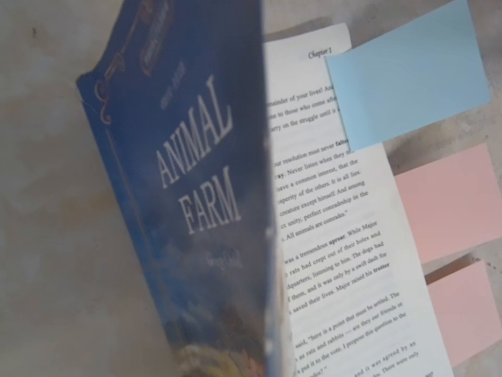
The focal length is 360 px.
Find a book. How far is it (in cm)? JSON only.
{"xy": [349, 241], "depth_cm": 20.2}
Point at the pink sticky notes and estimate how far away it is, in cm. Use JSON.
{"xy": [452, 203], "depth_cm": 21.3}
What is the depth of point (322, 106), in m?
0.20
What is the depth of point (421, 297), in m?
0.21
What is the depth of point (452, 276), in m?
0.22
